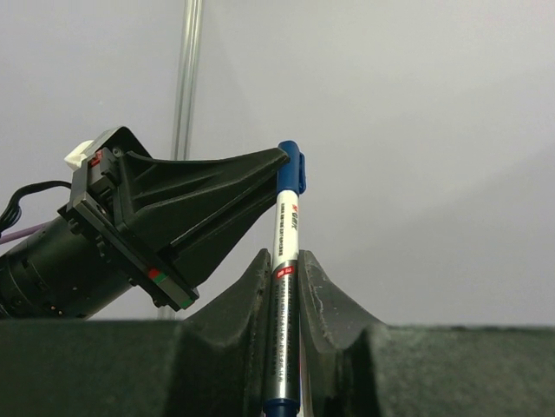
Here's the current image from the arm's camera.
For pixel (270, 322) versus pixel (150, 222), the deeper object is pixel (150, 222).
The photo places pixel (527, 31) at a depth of 61.3 cm.
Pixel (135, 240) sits 17.8 cm from the camera.
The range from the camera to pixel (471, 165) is 65.1 cm.
